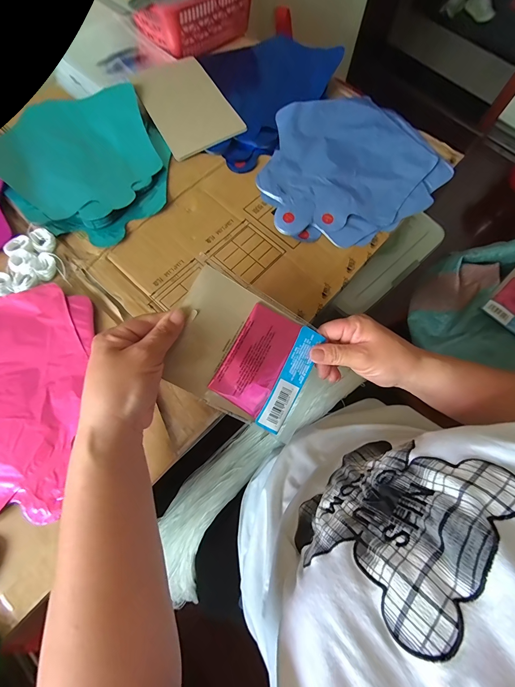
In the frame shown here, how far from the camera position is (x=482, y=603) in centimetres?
14.0

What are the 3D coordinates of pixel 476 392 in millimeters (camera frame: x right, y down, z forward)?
(226, 51, 303)

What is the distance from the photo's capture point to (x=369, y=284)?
82.5cm

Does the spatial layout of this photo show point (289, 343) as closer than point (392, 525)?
No

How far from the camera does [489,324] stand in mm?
587

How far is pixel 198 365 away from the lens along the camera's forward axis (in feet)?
0.911

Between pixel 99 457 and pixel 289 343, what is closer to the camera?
pixel 99 457

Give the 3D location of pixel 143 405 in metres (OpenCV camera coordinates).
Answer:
(-0.088, 0.048, 0.229)

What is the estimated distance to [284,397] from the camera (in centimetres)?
30.1

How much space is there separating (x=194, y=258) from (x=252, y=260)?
0.073 m

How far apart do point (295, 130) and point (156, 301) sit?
331 mm

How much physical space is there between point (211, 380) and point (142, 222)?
0.796 feet

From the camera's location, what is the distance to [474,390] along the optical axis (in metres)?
0.302

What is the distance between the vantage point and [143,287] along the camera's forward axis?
1.161 ft

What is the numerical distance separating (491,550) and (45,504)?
0.336m

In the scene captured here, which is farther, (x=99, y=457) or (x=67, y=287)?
(x=67, y=287)

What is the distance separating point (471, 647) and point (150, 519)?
209mm

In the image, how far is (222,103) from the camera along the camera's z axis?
450 millimetres

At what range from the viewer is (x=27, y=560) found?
0.258m

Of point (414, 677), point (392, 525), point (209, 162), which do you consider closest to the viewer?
point (414, 677)

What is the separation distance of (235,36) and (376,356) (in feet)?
2.072

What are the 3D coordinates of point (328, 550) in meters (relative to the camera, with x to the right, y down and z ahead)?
(0.050, 0.146, 0.207)

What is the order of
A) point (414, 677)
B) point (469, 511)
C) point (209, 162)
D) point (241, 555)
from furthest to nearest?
point (209, 162) → point (241, 555) → point (469, 511) → point (414, 677)
